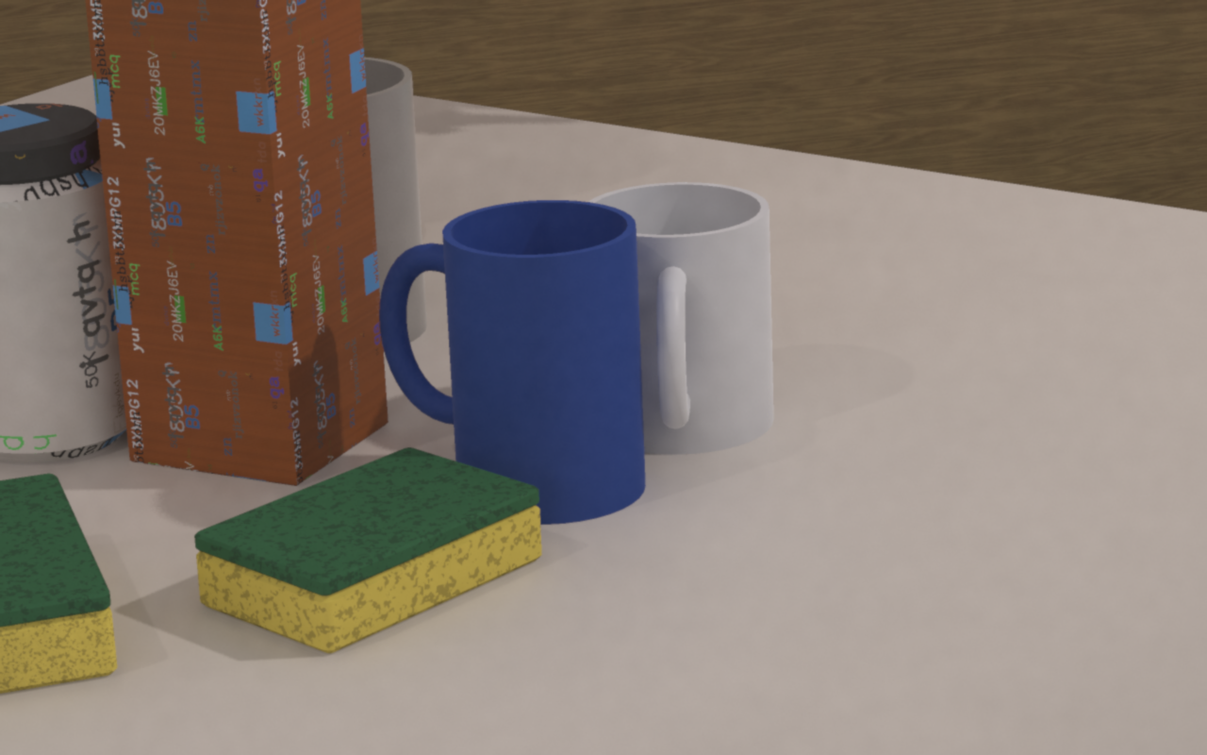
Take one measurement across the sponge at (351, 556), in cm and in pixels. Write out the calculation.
True size ≈ 11.3 cm
Endpoints: (218, 610), (530, 485)
Size in pixels = sqrt((530 - 218)^2 + (610 - 485)^2) = 336 px
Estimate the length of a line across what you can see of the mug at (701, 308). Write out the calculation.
True size ≈ 10.6 cm
Endpoints: (674, 182), (732, 446)
Size in pixels = sqrt((732 - 674)^2 + (446 - 182)^2) = 270 px
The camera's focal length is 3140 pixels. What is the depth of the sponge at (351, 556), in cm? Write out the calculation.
Distance from the camera = focal length * true size / size in pixels = 3140 * 11.3 / 336 = 105.6 cm
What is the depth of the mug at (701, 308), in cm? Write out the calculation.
Distance from the camera = focal length * true size / size in pixels = 3140 * 10.6 / 270 = 123.3 cm
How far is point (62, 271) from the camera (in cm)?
114.4
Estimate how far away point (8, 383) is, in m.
1.154
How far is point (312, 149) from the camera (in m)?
1.119
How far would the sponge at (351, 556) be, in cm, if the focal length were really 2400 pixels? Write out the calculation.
Distance from the camera = focal length * true size / size in pixels = 2400 * 11.3 / 336 = 80.7 cm
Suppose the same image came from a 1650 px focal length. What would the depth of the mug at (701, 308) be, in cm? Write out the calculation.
Distance from the camera = focal length * true size / size in pixels = 1650 * 10.6 / 270 = 64.8 cm
